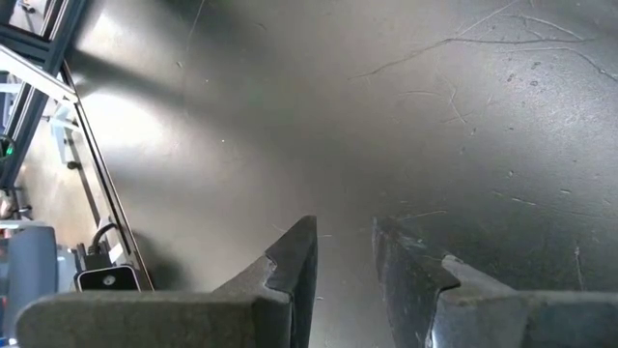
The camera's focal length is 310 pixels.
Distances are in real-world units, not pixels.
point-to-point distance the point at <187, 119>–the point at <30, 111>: 41.8 cm.
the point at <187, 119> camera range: 28.3 cm.
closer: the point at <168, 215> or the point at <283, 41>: The point at <283, 41>.
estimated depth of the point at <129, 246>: 31.7 cm.
